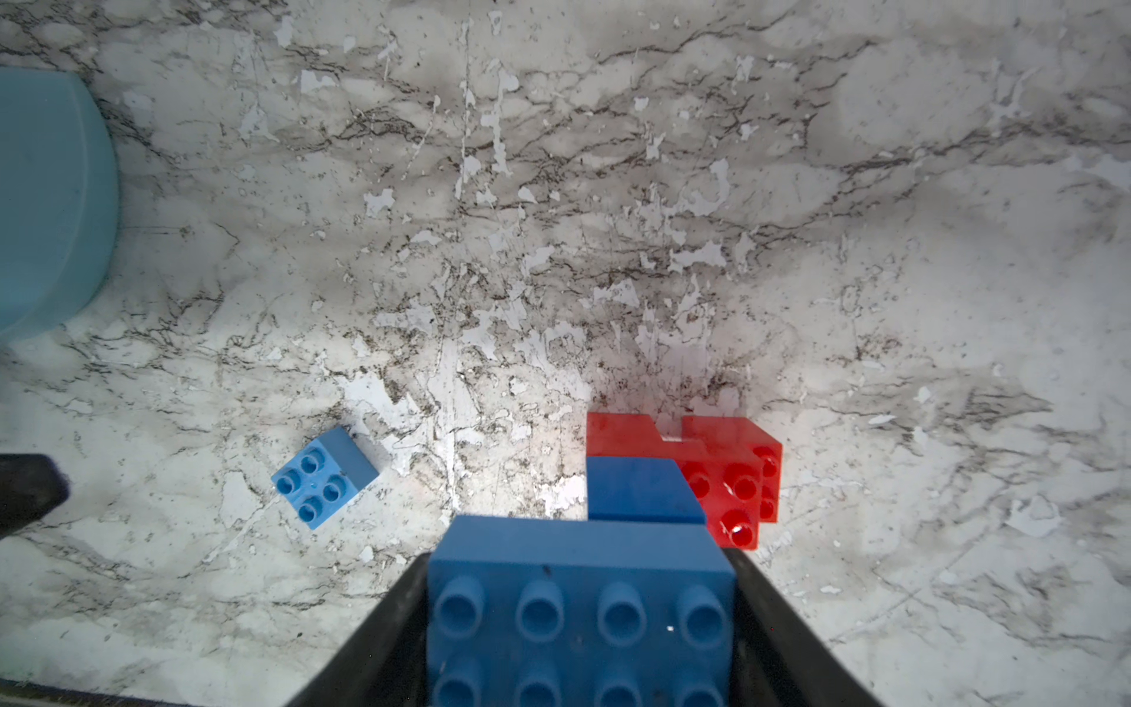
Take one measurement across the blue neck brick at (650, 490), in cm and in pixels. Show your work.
True size ≈ 2.9 cm
Edges: (587, 487), (691, 492)
Size in pixels = sqrt((691 - 587)^2 + (492 - 487)^2) = 104 px
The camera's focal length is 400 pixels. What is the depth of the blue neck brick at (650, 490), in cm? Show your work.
Distance from the camera = focal length * true size / size in pixels = 400 * 2.9 / 104 = 11.2 cm
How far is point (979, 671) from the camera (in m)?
0.205
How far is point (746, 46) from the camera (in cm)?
17.6
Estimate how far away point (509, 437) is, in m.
0.203
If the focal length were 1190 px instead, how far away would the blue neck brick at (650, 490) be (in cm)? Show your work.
Distance from the camera = focal length * true size / size in pixels = 1190 * 2.9 / 104 = 33.2 cm
